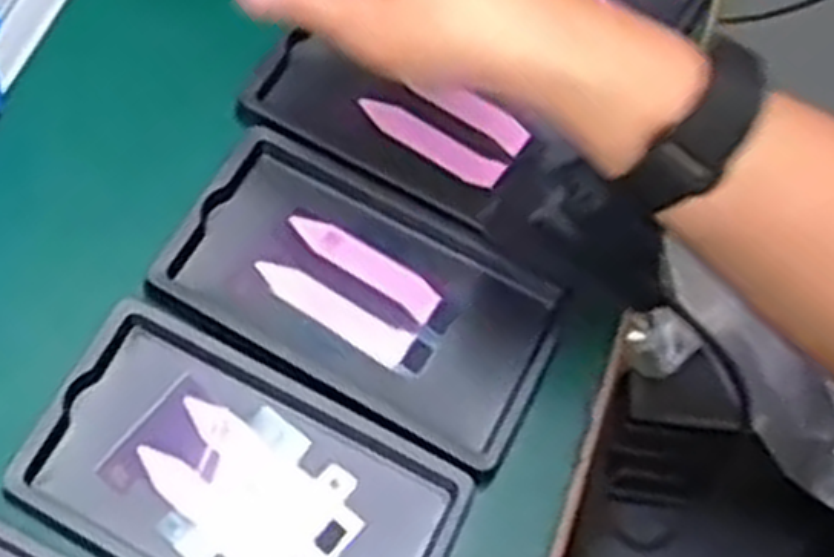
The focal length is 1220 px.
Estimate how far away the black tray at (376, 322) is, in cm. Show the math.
Opposite edges: (192, 210), (530, 397)
True size ~ 16.5 cm
Size in pixels = sqrt((530 - 192)**2 + (397 - 210)**2) = 386 px
Depth = focal length * true size / size in pixels = 1220 * 16.5 / 386 = 52.2 cm
